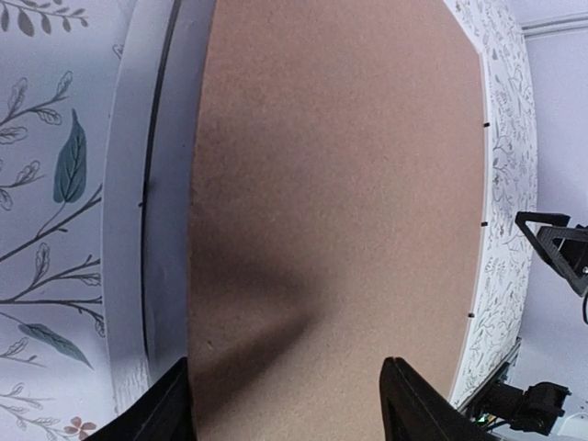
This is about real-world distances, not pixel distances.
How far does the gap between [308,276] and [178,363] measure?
0.212ft

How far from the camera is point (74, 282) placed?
0.328 feet

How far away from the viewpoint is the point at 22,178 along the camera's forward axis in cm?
8.6

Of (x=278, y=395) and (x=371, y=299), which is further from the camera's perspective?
(x=371, y=299)

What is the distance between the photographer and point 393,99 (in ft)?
0.56

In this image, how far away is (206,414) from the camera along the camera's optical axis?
97 millimetres

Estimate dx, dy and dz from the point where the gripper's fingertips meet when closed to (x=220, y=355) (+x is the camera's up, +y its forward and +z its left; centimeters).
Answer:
(0.2, 1.0, 2.6)

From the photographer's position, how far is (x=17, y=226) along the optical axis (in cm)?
8.6

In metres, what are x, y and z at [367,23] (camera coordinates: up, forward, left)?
(0.111, 0.154, -0.044)

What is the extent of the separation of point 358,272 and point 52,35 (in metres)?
0.18

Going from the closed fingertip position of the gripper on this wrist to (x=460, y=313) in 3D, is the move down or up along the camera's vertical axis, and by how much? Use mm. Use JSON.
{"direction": "down", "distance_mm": 47}

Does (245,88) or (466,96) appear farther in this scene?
(466,96)

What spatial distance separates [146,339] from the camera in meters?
0.12

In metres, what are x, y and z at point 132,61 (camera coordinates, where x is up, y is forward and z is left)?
(0.063, 0.106, 0.065)

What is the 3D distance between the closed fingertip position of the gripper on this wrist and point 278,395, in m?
0.04

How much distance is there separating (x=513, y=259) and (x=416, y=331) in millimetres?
333

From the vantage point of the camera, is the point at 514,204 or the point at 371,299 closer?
the point at 371,299

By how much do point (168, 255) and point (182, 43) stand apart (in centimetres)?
9.2

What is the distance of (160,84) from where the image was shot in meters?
0.11

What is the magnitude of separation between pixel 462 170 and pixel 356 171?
0.16m

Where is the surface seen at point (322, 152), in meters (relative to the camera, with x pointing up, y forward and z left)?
(0.027, 0.132, -0.013)

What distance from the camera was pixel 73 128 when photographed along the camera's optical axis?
9.6cm

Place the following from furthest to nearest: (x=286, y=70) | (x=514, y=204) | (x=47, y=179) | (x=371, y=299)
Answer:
(x=514, y=204), (x=371, y=299), (x=286, y=70), (x=47, y=179)

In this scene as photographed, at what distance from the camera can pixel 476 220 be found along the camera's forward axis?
283mm

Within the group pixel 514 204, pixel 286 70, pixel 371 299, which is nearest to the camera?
pixel 286 70

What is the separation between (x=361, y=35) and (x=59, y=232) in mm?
173

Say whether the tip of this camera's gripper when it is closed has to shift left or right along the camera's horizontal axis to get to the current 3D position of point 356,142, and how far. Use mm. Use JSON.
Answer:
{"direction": "right", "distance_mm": 31}
